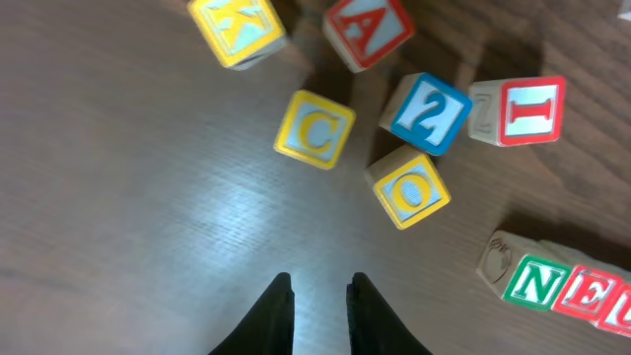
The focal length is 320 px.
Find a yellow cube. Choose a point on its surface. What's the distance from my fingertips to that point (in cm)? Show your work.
Where the fingertips would meet: at (314, 291), depth ≈ 9.5 cm
Yellow cube: at (318, 119), depth ≈ 14.8 cm
Ahead = object depth − fingertip depth = 14.8 − 9.5 = 5.3 cm
Right of the fingertips ≈ 0.2 cm
Down from the fingertips ≈ -6.0 cm
Total distance = √(ahead² + right² + down²) = √(5.3² + 0.2² + (-6.0)²) = 8.0 cm
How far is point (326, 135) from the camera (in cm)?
15.0
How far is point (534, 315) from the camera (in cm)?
21.4
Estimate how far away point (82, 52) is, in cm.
16.7
